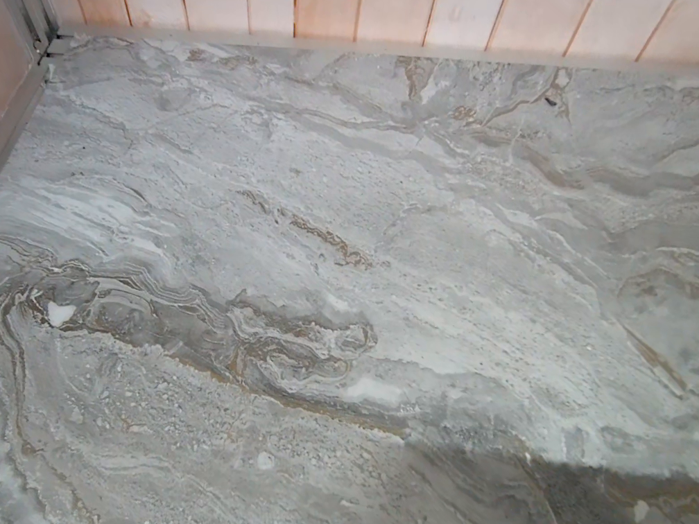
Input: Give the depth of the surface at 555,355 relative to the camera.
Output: Approx. 33.0 centimetres
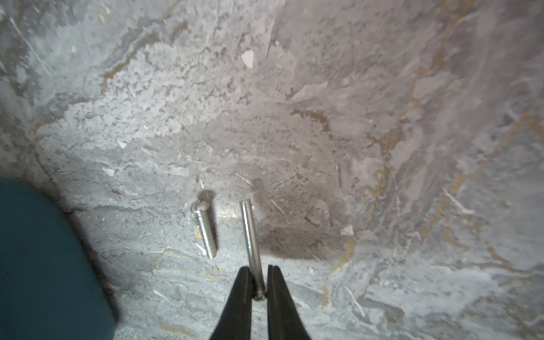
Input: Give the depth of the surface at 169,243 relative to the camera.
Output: Approx. 11.7 centimetres
